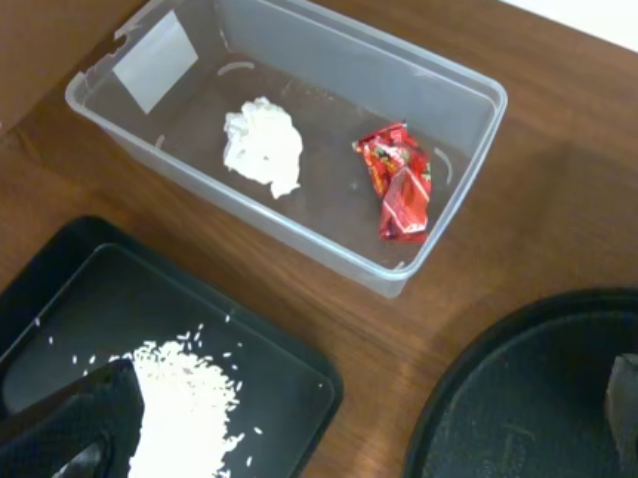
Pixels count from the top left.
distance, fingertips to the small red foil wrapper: 34.2 cm
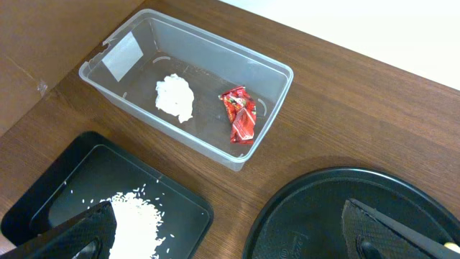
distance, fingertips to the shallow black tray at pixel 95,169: 38.7 cm
